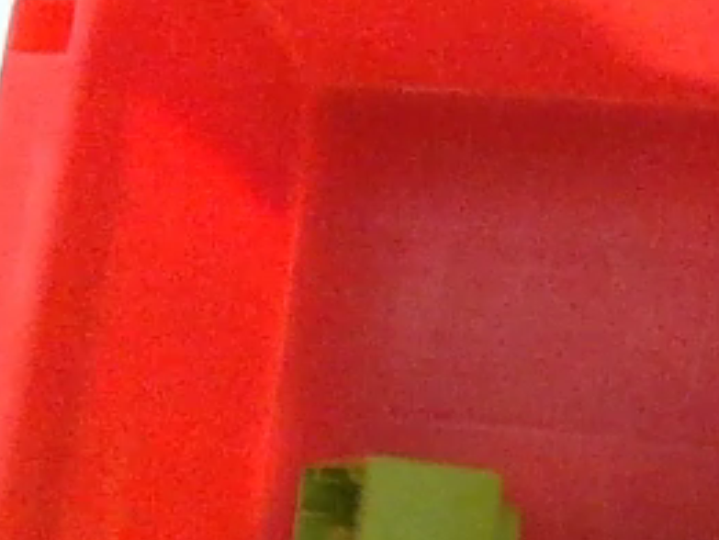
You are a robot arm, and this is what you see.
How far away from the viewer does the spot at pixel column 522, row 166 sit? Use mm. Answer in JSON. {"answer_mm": 178}
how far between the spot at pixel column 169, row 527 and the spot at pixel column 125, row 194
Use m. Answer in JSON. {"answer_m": 0.045}
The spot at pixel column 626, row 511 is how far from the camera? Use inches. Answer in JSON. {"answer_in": 6.4}
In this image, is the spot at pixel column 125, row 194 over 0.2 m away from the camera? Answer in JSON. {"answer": false}
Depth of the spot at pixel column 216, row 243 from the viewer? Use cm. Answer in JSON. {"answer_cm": 15.0}
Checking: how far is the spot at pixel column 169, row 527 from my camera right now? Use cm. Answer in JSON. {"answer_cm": 14.0}
